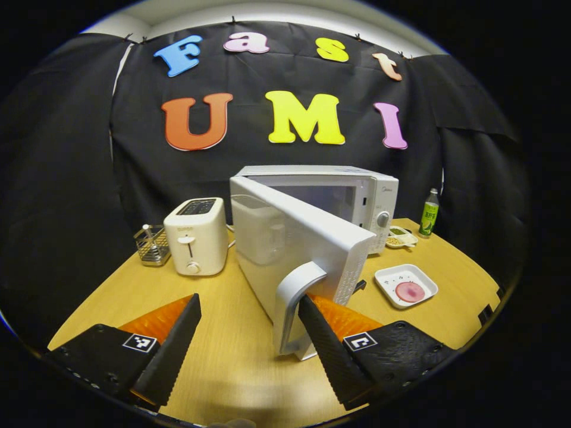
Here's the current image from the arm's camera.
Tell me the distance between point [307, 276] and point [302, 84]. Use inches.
About 37.7 in, straight-line.
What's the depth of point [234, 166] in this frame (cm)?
Its depth is about 76.1 cm.
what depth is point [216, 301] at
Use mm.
Point [216, 301] sits about 336 mm away.
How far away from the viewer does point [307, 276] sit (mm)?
The camera is 139 mm from point [307, 276].
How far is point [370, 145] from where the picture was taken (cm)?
Its depth is about 82.8 cm.
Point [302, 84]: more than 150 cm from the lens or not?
Nope.
